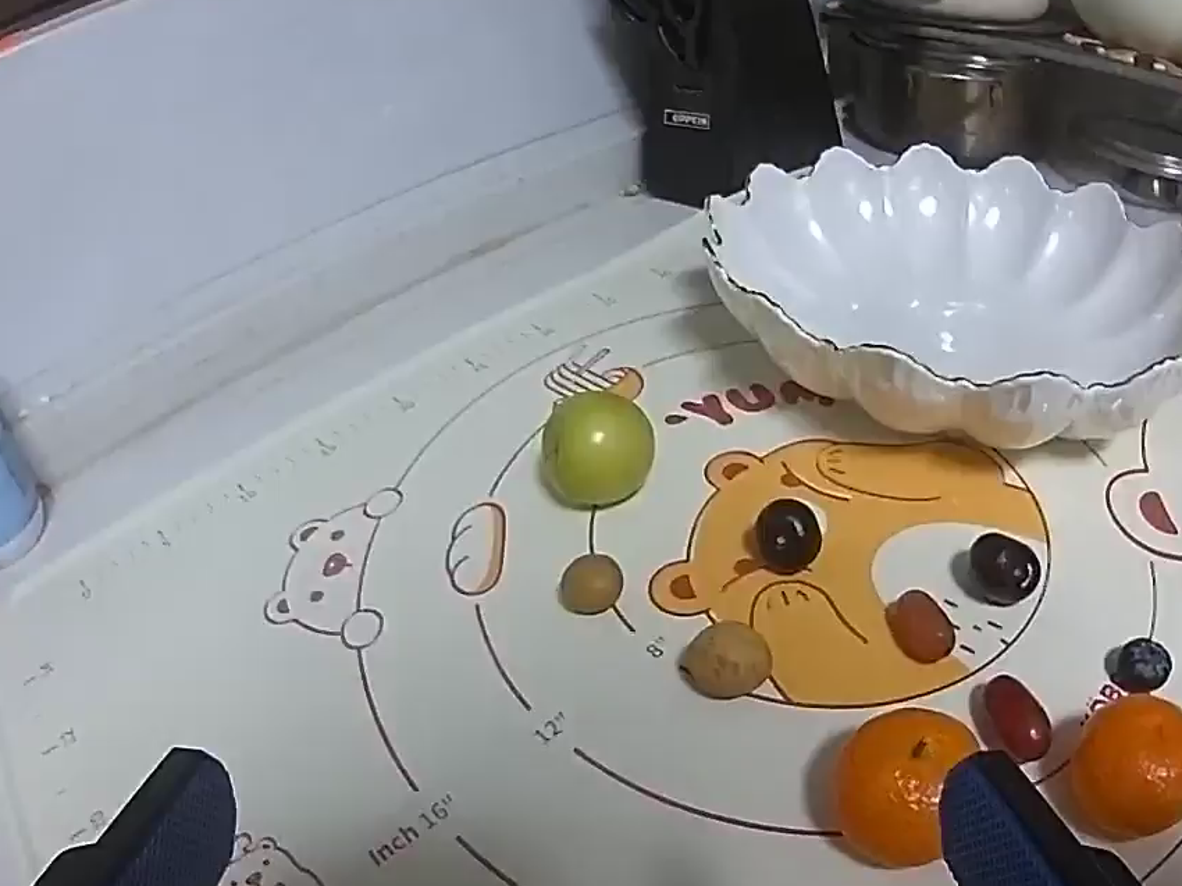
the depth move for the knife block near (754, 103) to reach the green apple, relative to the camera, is closer
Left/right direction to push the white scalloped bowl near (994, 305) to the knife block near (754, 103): left.
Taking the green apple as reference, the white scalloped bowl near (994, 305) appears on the right side in the photo.
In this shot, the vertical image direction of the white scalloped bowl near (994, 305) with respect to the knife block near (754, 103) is down.
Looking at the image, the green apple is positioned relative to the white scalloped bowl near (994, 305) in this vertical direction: down.
